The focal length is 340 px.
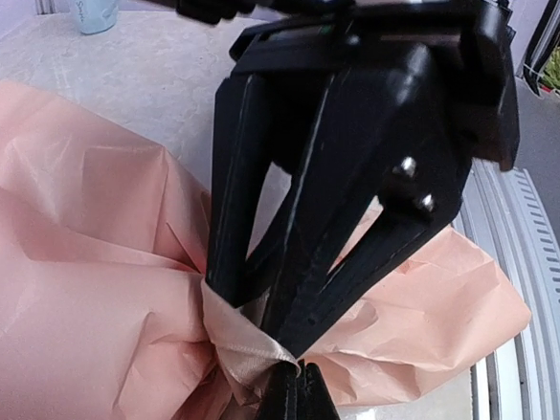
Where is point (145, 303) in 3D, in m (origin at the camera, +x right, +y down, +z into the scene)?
(-0.039, 0.027, 0.090)

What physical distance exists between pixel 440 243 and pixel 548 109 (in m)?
0.524

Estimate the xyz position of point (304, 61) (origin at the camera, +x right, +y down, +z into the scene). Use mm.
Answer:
(7, -41, 88)

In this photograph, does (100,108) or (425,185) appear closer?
(425,185)

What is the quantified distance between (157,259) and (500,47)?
14.3 cm

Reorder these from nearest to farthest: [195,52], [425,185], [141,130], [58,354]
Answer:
[58,354] → [425,185] → [141,130] → [195,52]

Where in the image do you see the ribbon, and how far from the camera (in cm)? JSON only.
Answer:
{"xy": [240, 347], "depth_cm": 9.1}

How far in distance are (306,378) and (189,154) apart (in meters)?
0.220

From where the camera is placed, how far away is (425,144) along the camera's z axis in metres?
0.079

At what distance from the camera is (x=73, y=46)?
1.256 feet

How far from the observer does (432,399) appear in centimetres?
16.4

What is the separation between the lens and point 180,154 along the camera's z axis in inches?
10.39

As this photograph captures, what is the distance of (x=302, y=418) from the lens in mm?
66

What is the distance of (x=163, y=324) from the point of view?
95 millimetres

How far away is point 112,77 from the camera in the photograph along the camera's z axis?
1.088ft

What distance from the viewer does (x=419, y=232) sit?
0.101 metres

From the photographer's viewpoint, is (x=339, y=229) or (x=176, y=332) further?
(x=176, y=332)

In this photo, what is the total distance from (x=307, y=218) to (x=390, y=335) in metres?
0.075
